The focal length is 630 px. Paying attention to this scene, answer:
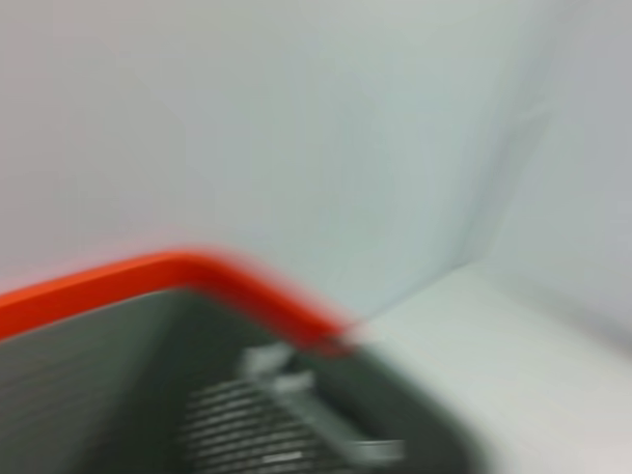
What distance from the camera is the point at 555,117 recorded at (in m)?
0.77

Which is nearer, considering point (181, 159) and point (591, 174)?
point (181, 159)

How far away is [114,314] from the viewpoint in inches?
15.74

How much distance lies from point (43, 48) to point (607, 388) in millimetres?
694

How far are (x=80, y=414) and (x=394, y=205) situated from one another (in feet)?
1.35

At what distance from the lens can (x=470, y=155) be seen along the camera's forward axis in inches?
32.39

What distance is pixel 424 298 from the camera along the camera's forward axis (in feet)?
2.72

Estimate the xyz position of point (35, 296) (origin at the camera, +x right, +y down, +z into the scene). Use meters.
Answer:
(-0.154, 0.033, 0.350)

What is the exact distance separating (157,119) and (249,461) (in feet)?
0.72

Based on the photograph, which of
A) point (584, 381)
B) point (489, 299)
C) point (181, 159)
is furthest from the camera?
point (489, 299)

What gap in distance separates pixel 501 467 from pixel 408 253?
0.29 metres

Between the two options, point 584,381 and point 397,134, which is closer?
point 397,134

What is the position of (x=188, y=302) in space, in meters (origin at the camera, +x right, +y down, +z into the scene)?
(-0.083, 0.043, 0.412)

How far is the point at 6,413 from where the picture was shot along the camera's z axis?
37.0cm

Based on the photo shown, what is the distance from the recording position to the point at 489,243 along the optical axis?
0.86m

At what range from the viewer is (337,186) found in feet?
1.94

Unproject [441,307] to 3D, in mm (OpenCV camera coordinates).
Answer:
(162, 91, 816)

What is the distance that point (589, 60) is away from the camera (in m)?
0.73

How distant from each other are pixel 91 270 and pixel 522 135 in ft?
1.92

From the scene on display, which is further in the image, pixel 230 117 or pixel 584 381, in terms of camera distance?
pixel 584 381

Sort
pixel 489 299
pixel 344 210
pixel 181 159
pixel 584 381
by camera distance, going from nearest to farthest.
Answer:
1. pixel 181 159
2. pixel 344 210
3. pixel 584 381
4. pixel 489 299

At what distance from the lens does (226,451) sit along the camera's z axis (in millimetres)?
410

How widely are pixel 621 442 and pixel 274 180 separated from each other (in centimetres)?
45.9
